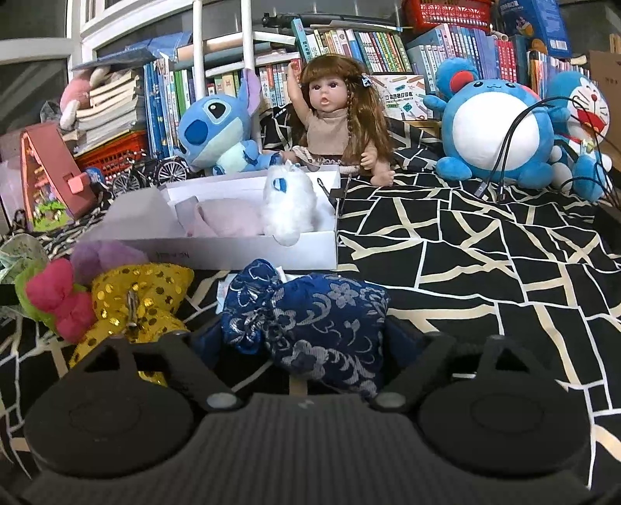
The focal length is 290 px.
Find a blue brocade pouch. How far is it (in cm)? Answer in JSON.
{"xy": [311, 323], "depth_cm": 13.8}
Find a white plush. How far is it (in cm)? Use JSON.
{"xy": [289, 206], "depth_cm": 23.6}
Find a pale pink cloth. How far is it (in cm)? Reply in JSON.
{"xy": [225, 222], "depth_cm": 25.4}
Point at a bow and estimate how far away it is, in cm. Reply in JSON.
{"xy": [140, 295], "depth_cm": 17.0}
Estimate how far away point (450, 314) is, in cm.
17.1
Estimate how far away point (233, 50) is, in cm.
48.7
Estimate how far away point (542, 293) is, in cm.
16.7
